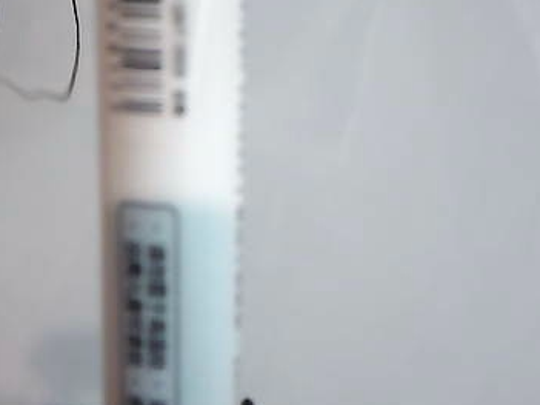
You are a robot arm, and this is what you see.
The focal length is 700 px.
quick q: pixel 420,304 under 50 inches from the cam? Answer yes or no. yes
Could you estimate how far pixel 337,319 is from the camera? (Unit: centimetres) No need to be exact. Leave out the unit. 62
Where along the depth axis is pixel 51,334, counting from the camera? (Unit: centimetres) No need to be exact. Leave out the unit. 69
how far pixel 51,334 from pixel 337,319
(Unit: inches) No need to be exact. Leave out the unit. 11
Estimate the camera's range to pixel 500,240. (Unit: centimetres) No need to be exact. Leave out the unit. 54
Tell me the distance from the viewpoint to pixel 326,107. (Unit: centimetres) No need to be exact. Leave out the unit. 49
